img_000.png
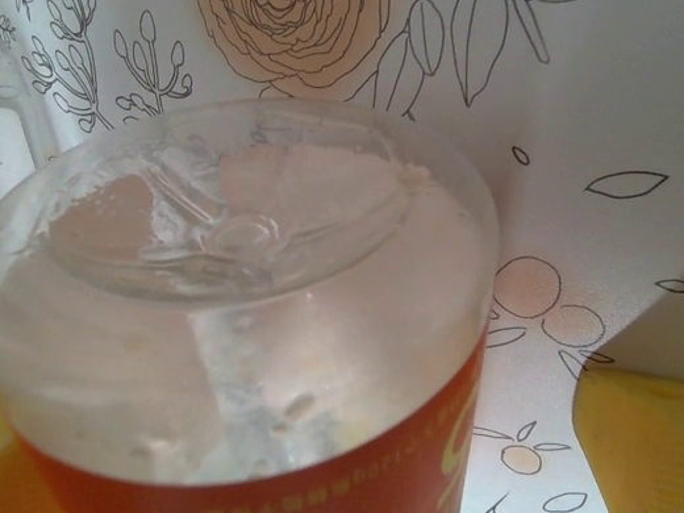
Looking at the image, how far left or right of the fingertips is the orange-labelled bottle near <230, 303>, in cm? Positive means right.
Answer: -1.8
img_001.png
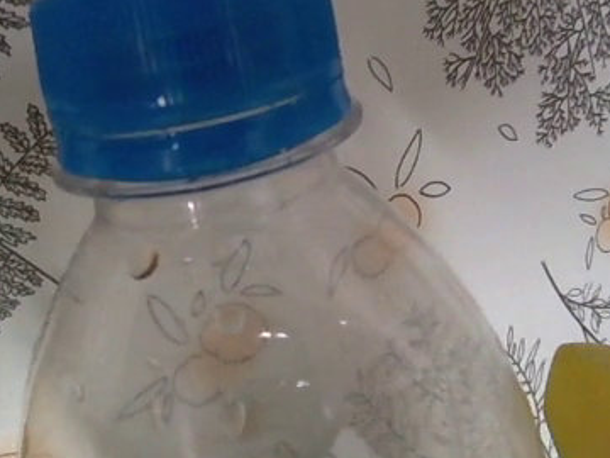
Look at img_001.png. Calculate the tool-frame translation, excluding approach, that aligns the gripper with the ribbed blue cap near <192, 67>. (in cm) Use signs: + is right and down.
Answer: (-0.4, -5.2)
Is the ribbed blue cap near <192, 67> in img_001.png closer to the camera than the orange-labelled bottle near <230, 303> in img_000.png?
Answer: Yes
